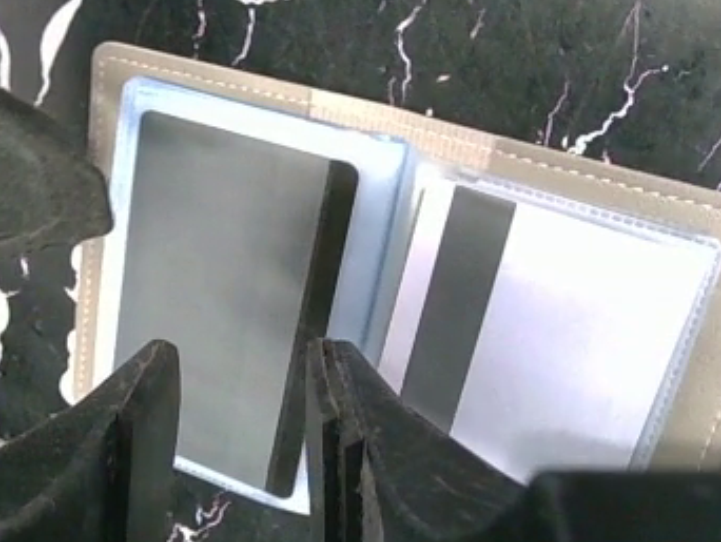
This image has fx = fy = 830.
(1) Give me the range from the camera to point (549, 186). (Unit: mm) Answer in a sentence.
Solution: It's about 166 millimeters away.
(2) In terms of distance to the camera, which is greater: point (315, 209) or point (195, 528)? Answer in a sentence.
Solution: It would be point (195, 528).
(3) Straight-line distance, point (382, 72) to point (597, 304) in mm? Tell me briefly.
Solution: Straight line: 66 millimeters.
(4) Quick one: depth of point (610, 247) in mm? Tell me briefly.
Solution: Looks like 162 millimeters.
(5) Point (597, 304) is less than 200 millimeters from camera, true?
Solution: yes
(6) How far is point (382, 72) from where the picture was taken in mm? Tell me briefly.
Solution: Estimated at 179 millimeters.
